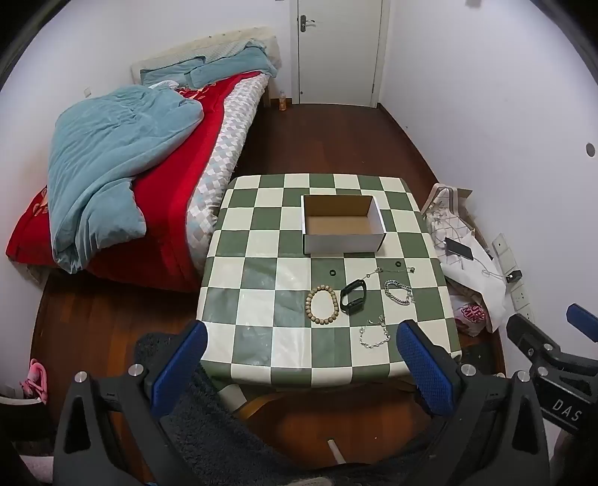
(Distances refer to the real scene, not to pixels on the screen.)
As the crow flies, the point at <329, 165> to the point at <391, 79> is 127.9 centimetres.
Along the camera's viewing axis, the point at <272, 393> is 43.1 centimetres out.
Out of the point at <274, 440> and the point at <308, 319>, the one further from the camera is the point at <274, 440>.
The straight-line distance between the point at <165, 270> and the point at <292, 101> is 220.1 centimetres.
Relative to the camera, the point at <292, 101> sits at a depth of 203.7 centimetres.
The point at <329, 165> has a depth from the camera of 141.4 centimetres.
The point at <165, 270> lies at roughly 63.8 centimetres from the camera.
